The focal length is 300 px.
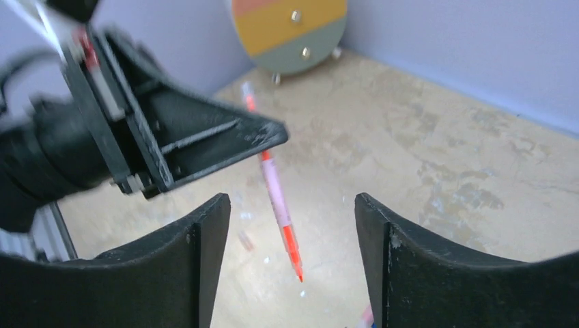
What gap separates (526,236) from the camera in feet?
1.272

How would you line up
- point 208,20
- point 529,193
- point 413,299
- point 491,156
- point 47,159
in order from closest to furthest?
1. point 413,299
2. point 47,159
3. point 529,193
4. point 491,156
5. point 208,20

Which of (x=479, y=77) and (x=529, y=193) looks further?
(x=479, y=77)

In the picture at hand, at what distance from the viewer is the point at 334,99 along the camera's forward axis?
622 mm

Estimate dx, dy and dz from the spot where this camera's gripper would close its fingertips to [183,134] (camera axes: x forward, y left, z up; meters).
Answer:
(0.035, 0.068, 0.037)

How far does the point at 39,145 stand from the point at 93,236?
42.3cm

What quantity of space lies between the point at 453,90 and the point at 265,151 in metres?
0.519

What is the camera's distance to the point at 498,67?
515mm

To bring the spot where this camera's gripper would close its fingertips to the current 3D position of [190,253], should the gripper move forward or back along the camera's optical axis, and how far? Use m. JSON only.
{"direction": "back", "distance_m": 0.057}

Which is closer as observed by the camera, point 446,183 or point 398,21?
point 446,183

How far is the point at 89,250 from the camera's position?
0.495 meters

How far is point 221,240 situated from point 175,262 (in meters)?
0.051

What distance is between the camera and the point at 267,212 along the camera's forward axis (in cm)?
48.1

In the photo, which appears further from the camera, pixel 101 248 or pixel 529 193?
pixel 101 248

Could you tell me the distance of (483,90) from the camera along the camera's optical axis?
0.557 metres

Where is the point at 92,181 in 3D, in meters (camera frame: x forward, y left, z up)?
(0.185, 0.128, -0.009)

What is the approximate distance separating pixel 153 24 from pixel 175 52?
2.73 inches

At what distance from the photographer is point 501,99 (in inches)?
21.25

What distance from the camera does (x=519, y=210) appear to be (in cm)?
41.0

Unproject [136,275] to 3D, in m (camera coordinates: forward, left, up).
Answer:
(0.062, 0.034, -0.023)

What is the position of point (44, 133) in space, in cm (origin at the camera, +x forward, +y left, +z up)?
(16.9, 14.6, 2.0)

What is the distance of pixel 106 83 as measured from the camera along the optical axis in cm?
16.4

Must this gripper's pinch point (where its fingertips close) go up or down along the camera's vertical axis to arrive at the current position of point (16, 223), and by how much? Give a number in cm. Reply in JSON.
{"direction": "down", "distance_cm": 2.0}

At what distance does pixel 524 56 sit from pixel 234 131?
52.6cm

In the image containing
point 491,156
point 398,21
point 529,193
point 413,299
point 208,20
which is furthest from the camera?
point 208,20

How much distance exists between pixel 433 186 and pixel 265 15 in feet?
1.414

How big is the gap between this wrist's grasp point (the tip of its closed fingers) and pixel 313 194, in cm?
34.0
